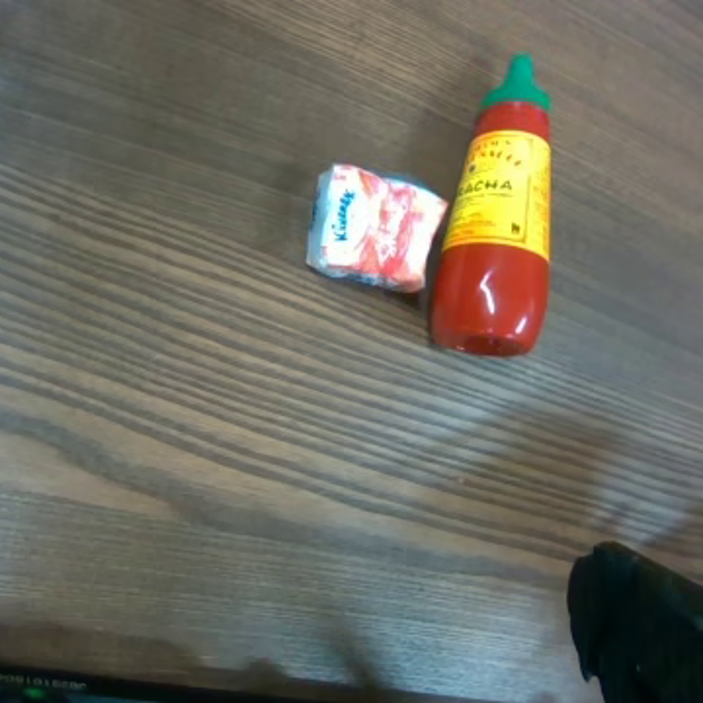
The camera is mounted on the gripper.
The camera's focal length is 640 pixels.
**One statement says the bottle located at <491, 286> is right of the image centre; another says it is left. Which should be accepted, the second or the first? Format: JSON**
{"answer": "the first"}

**Would a right-to-left scan of this photo reach the package before the bottle located at <491, 286>? Format: JSON**
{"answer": "no"}

